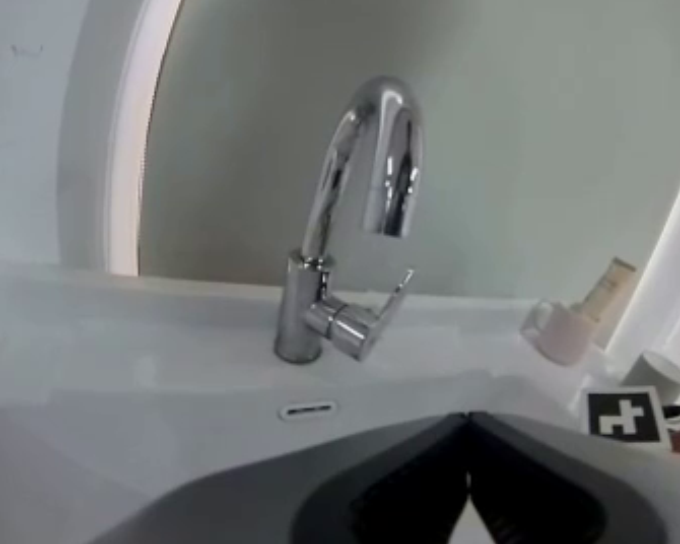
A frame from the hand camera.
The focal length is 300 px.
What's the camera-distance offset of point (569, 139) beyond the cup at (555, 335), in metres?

Roughly 0.108 meters

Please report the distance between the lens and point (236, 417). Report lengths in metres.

Roughly 0.269 meters

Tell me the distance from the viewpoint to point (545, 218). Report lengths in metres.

Roughly 0.581 meters

